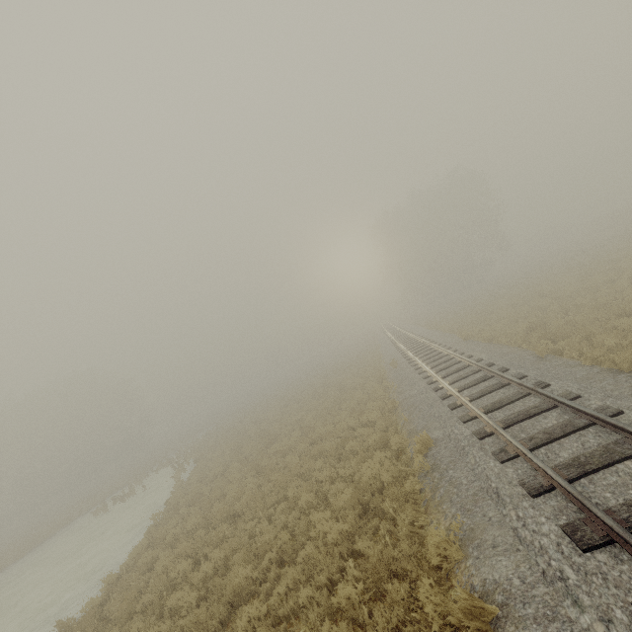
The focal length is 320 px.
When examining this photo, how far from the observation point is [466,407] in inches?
378

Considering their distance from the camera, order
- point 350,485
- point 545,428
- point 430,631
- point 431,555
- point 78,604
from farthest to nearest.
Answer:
point 78,604 > point 350,485 > point 545,428 > point 431,555 > point 430,631

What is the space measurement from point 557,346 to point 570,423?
6.44m

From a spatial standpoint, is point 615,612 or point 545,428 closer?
point 615,612

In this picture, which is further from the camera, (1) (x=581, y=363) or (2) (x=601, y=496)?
(1) (x=581, y=363)

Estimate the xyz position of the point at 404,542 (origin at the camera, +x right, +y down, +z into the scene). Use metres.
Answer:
(1.67, 4.28, 5.96)

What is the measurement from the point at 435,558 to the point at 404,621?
41.3 inches

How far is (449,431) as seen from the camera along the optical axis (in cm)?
905

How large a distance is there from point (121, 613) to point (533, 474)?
11.0 meters

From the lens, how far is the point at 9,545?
3027cm

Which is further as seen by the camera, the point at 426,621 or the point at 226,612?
the point at 226,612

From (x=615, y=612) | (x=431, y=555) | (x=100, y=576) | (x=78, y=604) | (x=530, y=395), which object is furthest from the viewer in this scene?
(x=100, y=576)

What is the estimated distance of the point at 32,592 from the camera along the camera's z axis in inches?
669

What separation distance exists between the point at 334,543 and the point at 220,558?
11.8ft

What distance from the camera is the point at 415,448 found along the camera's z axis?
8836 mm

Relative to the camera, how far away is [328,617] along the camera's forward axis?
5.71 meters

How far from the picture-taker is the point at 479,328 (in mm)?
21125
